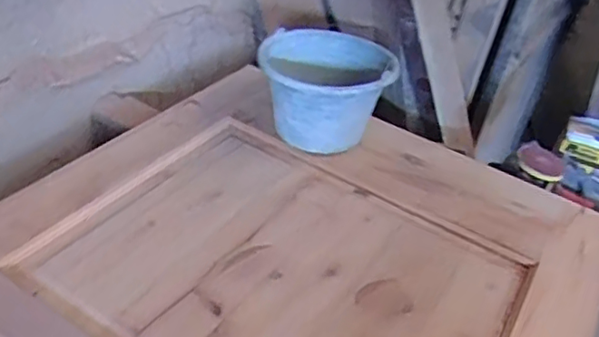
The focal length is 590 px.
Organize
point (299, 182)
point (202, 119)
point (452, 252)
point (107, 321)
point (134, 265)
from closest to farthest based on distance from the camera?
point (107, 321) → point (134, 265) → point (452, 252) → point (299, 182) → point (202, 119)

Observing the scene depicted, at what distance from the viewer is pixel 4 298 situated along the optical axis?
75.5cm

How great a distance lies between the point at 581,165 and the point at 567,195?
132 mm

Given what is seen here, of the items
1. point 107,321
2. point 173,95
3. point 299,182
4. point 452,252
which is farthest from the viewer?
point 173,95

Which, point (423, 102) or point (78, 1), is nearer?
point (78, 1)

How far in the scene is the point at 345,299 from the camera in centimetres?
85.1

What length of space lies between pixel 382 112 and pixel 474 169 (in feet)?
1.116

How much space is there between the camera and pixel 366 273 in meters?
0.885

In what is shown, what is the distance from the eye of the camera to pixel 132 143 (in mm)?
1078

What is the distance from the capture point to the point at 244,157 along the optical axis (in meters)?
1.051

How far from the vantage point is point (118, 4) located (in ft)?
3.994

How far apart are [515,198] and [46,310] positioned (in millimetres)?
803

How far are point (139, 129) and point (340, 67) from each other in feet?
1.345

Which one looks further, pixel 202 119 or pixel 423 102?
pixel 423 102

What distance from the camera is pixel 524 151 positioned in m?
1.231

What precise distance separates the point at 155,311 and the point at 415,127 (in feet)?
2.818

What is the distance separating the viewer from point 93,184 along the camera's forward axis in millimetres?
1013

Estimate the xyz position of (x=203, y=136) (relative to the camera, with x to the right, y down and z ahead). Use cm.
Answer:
(-18.8, -6.3, 116.5)

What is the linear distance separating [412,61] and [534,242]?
574mm

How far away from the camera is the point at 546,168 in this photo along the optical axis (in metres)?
1.204

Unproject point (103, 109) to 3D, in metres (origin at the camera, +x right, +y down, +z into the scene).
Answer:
(-0.419, -0.127, 1.268)

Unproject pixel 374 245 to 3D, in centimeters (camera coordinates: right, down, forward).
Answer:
(11.7, 12.0, 92.9)

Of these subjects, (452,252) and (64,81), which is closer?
(452,252)
